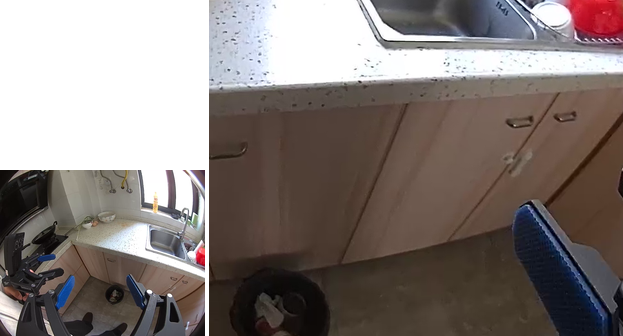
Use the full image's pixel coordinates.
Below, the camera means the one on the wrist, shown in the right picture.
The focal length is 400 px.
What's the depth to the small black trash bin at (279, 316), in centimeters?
87.9 cm.

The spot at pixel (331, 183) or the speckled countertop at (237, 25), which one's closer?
The speckled countertop at (237, 25).

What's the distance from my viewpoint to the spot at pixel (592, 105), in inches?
33.1 in.

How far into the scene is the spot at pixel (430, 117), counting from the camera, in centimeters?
63.6 cm.

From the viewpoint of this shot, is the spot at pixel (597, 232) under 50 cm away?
No.

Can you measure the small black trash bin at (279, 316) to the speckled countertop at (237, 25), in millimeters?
691 mm.

